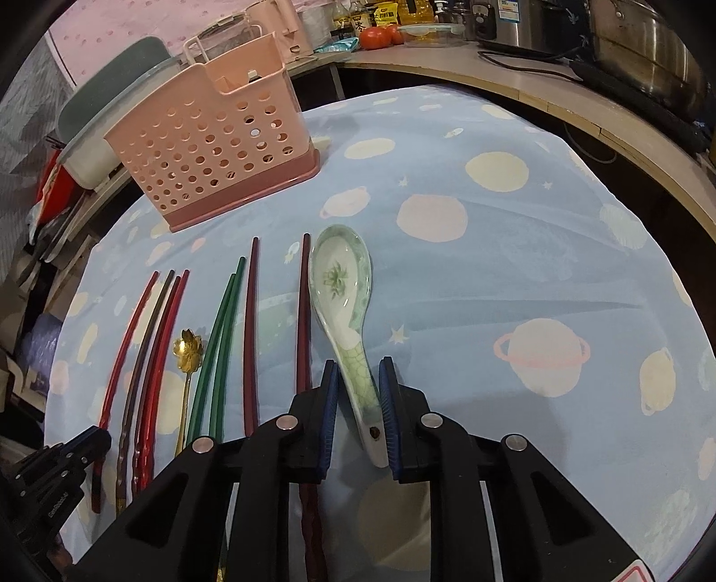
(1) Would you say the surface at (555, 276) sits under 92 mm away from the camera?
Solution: No
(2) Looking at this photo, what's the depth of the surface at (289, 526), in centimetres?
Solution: 9.3 cm
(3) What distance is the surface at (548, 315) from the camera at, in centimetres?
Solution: 12.0 cm
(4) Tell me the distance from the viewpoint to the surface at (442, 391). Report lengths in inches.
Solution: 4.5 in
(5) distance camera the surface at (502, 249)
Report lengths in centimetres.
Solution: 14.7 cm
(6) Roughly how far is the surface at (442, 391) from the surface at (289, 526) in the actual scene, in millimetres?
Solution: 96 mm
